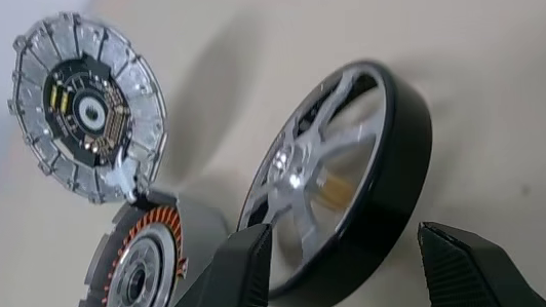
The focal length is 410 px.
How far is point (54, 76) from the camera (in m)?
0.199
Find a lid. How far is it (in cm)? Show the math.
Pixel: (86, 103)
Edge pixels: (40, 20), (138, 194)
Size in the image = √((138 − 40)² + (194 − 20)²) = 200 px
Actual size ≈ 9.5 cm
Depth = focal length × actual size / size in the image = 410 × 9.5 / 200 = 19.5 cm
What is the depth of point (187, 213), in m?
0.180
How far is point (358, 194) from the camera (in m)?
0.097
